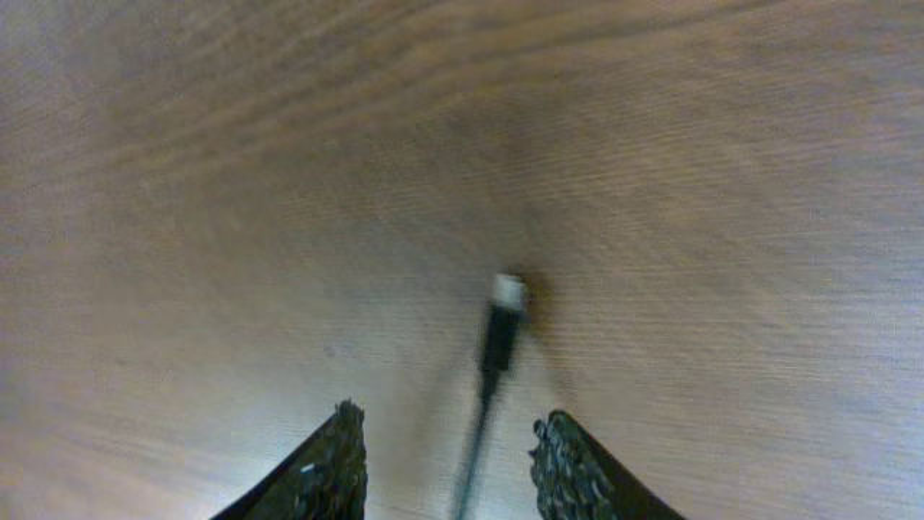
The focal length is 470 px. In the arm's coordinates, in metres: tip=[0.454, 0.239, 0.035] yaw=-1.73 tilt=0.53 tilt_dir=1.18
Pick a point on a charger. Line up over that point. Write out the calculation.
Charger: pixel (498, 344)
Where the gripper would land: (538, 340)
Offset right in the image ≈ -0.007 m
Offset up in the image ≈ 0.002 m
Image right, in the arm's axes = (cos(yaw), sin(yaw)) = (cos(-1.73), sin(-1.73)) = (-0.159, -0.987)
Image up, in the arm's axes = (-sin(yaw), cos(yaw)) = (0.987, -0.159)
Move = offset right × image right + offset up × image up = -0.007 × (-0.159, -0.987) + 0.002 × (0.987, -0.159) = (0.003, 0.007) m
New position = tip + move = (0.454, 0.239) + (0.003, 0.007) = (0.457, 0.246) m
Length of the move = √(0.003² + 0.007²) = 0.008 m
Lined up before the move (within 0.02 m)? 0.008 < 0.02, so yes
